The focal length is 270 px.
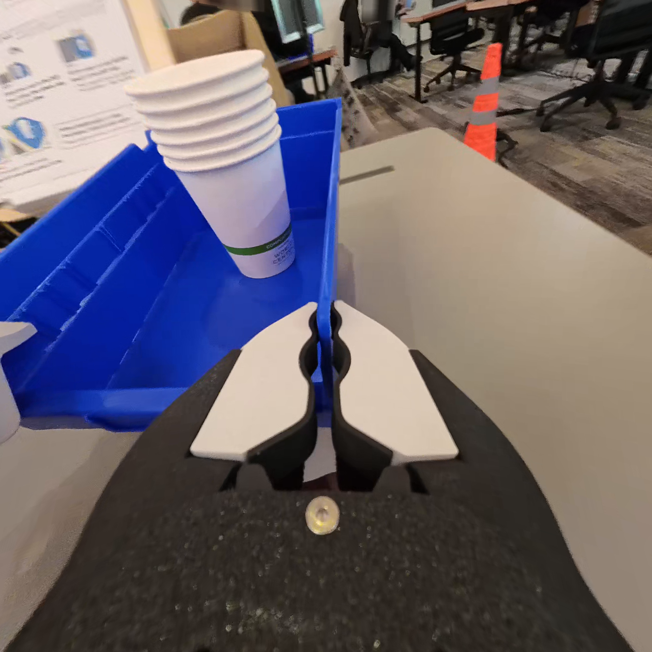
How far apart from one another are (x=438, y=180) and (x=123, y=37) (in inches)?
17.33

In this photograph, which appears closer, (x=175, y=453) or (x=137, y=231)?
(x=175, y=453)

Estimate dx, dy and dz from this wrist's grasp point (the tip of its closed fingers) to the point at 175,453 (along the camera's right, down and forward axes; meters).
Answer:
(-0.034, 0.039, -0.080)

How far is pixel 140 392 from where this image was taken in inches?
5.68

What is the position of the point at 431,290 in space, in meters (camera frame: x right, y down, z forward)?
(0.105, -0.035, 0.271)

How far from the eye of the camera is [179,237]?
316 mm

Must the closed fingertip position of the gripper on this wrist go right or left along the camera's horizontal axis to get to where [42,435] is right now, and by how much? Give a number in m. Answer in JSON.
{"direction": "left", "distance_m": 0.266}

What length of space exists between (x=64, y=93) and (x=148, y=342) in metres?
0.36

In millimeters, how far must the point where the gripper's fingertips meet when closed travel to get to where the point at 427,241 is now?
236

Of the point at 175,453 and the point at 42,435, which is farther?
the point at 42,435

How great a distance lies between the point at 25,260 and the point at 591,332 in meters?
0.40

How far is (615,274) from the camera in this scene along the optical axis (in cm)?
23.4

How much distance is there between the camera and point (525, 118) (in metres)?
2.37

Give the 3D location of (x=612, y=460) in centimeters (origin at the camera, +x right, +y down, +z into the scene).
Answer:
(16.0, 7.5, 15.3)

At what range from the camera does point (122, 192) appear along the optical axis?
25.7 cm

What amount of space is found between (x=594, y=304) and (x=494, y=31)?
9.376ft

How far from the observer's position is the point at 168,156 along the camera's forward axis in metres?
0.18

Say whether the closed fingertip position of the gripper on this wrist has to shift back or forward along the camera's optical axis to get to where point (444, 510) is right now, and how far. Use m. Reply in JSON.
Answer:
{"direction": "back", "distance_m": 0.093}

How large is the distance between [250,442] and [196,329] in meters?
0.21

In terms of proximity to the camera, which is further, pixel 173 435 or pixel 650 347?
pixel 650 347

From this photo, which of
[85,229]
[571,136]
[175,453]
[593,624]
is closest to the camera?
[593,624]

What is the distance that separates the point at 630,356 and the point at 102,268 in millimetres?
404

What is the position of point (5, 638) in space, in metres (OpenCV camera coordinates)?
(-0.189, 0.184, 0.161)

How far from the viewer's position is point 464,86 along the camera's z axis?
3464 mm

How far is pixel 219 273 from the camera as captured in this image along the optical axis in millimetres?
290

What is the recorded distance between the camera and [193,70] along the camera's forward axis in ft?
0.56

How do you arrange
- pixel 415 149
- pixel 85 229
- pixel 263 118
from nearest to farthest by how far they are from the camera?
pixel 263 118 < pixel 85 229 < pixel 415 149
